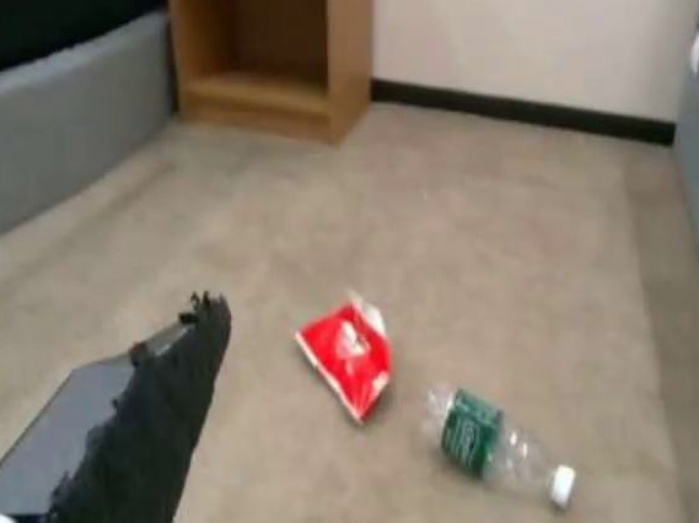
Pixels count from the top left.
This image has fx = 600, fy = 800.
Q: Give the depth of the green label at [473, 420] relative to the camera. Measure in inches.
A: 25.9 inches
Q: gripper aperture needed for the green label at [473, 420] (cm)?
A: 5.8 centimetres
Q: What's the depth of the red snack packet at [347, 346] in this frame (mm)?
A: 774 millimetres
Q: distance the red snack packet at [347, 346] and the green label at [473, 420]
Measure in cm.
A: 20.1 centimetres
